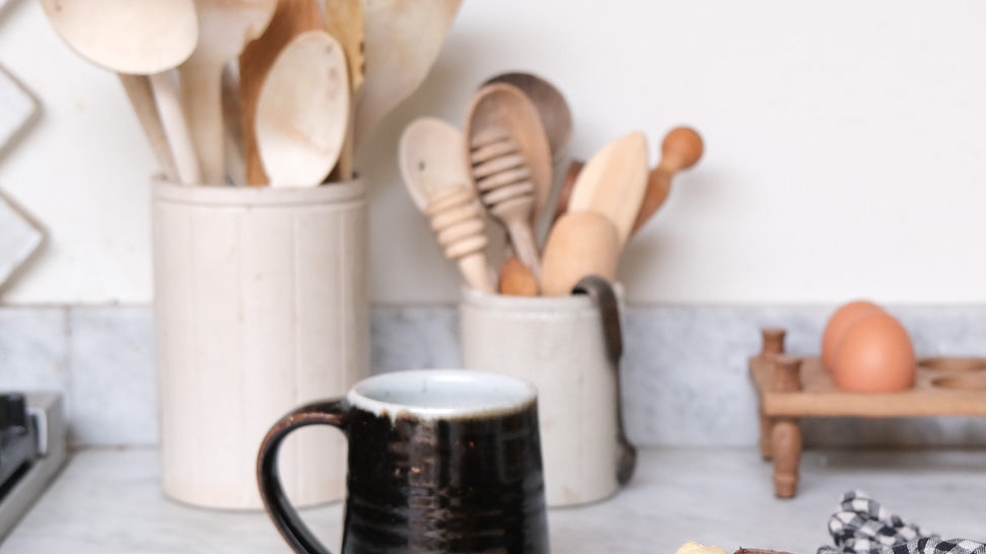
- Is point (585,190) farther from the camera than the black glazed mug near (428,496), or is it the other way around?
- Point (585,190), it's more distant.
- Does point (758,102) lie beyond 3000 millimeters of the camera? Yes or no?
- no
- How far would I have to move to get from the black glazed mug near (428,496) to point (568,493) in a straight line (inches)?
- About 9.6 inches.
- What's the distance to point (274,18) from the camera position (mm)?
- It's roughly 1110 millimeters from the lens.
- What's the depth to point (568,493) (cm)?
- 113.8 centimeters, roughly.
